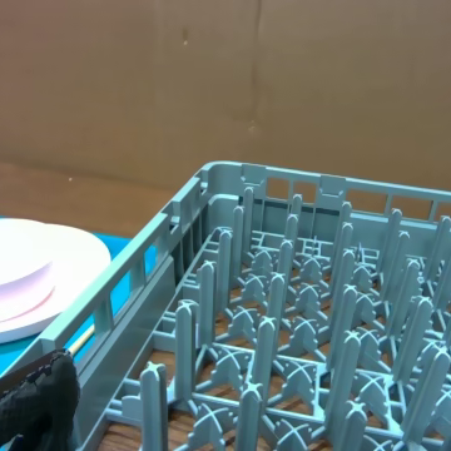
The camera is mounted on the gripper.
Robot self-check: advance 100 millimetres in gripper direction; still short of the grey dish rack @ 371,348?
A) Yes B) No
A
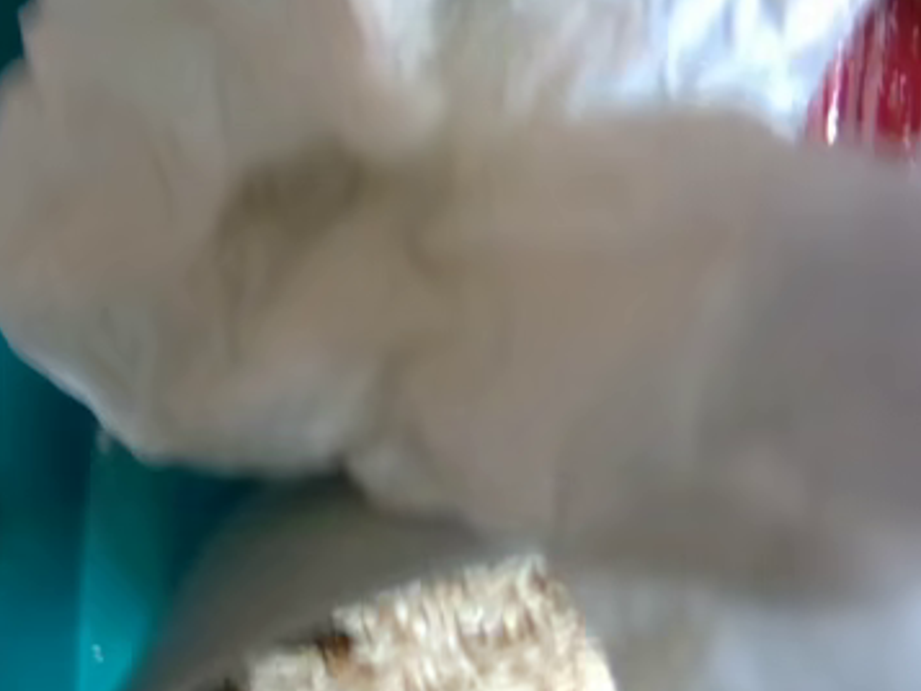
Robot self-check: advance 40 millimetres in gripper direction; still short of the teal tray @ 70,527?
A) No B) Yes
A
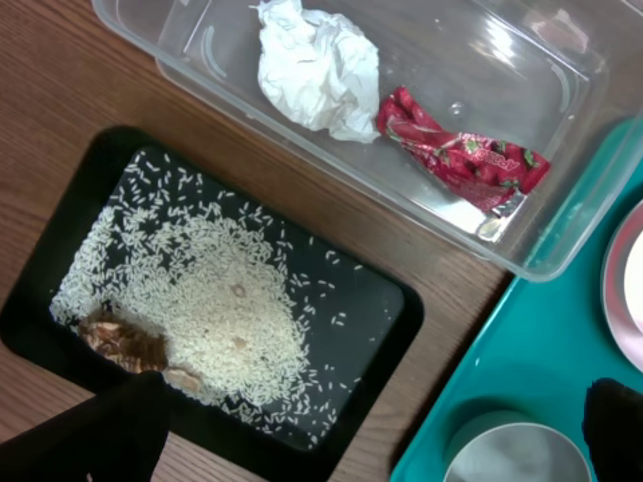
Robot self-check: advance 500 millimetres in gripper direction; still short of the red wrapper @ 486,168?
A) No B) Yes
A
